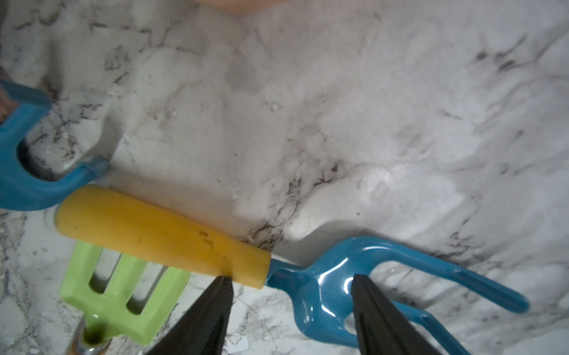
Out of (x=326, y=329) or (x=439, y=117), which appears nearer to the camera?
(x=439, y=117)

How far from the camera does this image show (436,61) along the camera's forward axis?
76mm

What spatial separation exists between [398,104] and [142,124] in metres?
0.12

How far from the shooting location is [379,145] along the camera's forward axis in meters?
0.09

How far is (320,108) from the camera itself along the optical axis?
8.6 centimetres

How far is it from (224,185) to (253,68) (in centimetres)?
5.4

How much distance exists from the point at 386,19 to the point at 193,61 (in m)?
0.08

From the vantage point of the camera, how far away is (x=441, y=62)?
76mm

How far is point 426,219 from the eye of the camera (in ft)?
0.32

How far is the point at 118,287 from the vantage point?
12.9 cm

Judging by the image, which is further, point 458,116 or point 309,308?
point 309,308

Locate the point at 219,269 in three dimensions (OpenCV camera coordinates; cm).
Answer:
(-3.2, 4.3, 9.8)

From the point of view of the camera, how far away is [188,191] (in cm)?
10.6

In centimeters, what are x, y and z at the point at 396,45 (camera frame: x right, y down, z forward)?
(4.2, -4.6, 7.5)

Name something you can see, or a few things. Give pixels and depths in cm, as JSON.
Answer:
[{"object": "yellow handle", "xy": [166, 237], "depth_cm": 9.6}]

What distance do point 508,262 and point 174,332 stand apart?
0.15m

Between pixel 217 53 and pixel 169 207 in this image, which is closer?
pixel 217 53

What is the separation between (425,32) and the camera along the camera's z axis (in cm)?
7.3
